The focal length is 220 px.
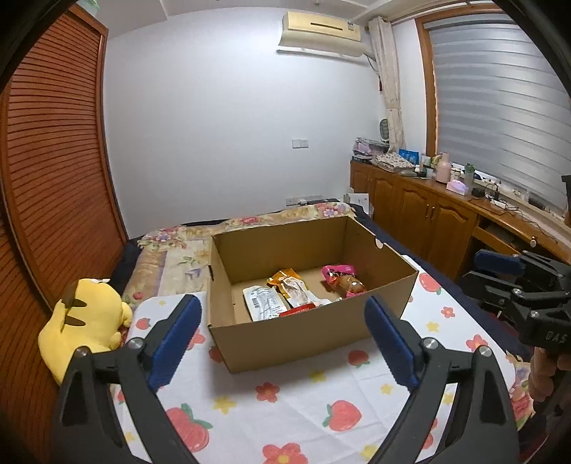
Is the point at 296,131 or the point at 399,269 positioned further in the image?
the point at 296,131

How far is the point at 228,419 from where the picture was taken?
209 millimetres

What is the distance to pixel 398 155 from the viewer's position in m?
1.806

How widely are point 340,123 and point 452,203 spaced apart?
143.7 centimetres

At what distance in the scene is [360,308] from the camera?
10.75 inches

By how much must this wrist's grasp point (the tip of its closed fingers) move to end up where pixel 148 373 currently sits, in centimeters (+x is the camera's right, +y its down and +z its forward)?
(-4.9, 1.5, -7.3)

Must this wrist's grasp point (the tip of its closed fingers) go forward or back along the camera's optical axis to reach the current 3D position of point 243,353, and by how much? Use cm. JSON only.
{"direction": "forward", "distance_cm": 12.4}

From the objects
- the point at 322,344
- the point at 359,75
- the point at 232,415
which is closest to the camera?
the point at 232,415

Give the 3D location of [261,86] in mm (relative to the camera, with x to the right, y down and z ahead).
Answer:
(-201, -1392, 1688)

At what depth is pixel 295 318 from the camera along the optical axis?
242 millimetres

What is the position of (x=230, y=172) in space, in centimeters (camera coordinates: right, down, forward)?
(-51.1, -61.4, 199.5)

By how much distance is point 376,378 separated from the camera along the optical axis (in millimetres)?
257

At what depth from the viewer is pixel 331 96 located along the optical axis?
188.2 centimetres

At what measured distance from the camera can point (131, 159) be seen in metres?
1.626

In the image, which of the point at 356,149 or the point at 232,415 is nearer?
the point at 232,415

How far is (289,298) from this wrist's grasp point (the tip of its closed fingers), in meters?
0.303

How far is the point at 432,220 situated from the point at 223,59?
7.272 feet

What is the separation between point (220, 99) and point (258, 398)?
6.887 feet

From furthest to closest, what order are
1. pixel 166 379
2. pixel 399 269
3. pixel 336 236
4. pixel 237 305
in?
pixel 336 236
pixel 237 305
pixel 399 269
pixel 166 379

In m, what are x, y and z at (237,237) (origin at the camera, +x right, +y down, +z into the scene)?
(-0.092, 0.001, 0.433)

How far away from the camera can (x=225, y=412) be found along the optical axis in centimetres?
22.0

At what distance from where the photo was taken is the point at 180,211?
2.018 meters

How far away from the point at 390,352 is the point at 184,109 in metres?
2.148

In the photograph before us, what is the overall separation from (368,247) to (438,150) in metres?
1.864

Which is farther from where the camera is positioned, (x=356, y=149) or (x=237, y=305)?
(x=356, y=149)

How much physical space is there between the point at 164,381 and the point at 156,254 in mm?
1139

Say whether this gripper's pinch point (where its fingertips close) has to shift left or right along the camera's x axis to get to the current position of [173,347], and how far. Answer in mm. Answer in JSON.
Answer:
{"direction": "left", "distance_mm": 47}
